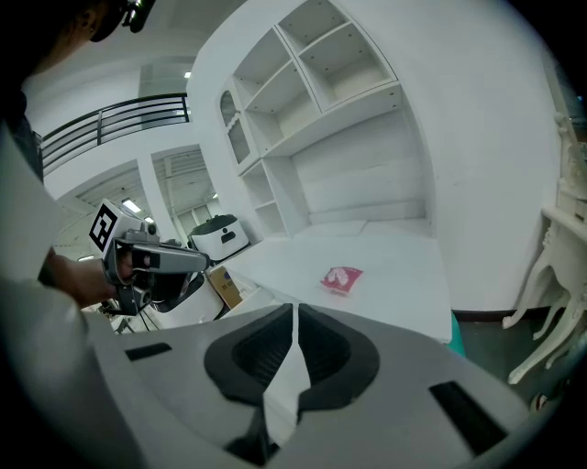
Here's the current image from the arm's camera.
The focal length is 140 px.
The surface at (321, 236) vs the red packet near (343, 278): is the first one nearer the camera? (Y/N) N
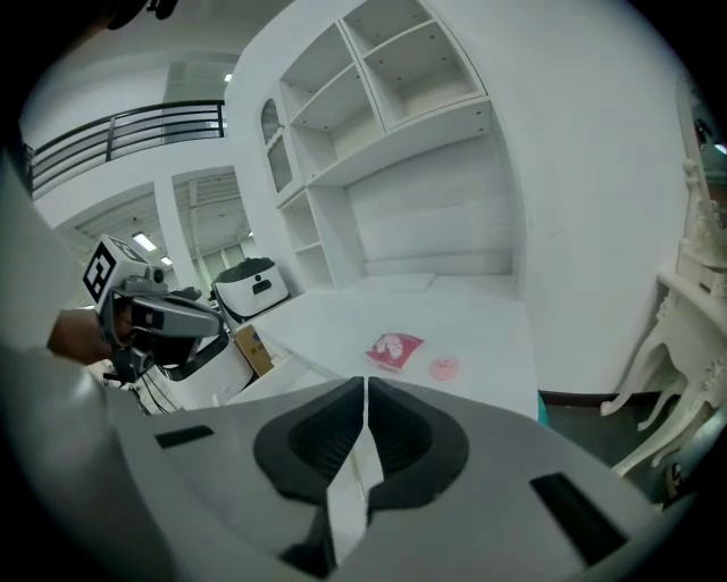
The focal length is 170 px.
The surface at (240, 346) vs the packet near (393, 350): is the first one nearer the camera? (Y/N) N
